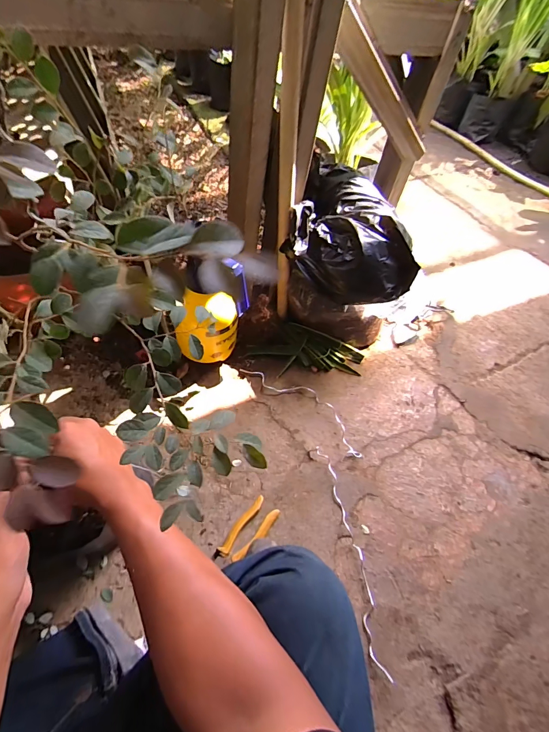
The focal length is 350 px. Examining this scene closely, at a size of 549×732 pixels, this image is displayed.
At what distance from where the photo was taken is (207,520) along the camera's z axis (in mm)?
599

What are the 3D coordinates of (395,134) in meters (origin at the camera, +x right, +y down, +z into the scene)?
(0.234, -0.450, 0.676)

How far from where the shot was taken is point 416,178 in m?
1.378

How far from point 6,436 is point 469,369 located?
0.859 meters

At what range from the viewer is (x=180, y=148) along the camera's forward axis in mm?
1389

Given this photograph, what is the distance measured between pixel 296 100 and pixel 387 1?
22.1 cm

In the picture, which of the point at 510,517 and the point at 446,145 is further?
the point at 446,145

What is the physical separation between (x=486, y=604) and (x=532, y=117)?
191.5 centimetres

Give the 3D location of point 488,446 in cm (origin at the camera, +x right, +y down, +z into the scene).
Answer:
(43.7, 16.4, 71.1)

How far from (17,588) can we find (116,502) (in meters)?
0.105

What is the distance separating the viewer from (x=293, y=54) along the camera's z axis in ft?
1.447

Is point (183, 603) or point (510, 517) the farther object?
point (510, 517)

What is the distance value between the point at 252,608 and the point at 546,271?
47.40 inches

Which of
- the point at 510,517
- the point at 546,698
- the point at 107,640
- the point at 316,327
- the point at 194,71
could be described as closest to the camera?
the point at 107,640

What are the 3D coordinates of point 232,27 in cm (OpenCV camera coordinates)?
(-5.5, -43.8, 45.1)

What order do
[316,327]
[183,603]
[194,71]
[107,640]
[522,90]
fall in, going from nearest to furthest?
[183,603], [107,640], [316,327], [522,90], [194,71]

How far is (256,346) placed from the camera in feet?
2.693

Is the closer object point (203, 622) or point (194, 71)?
point (203, 622)

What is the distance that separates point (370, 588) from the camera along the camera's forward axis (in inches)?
21.60

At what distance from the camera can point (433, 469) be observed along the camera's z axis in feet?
2.212

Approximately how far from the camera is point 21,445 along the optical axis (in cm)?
20.3

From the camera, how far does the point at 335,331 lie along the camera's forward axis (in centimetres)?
79.6

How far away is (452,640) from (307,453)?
0.350 metres
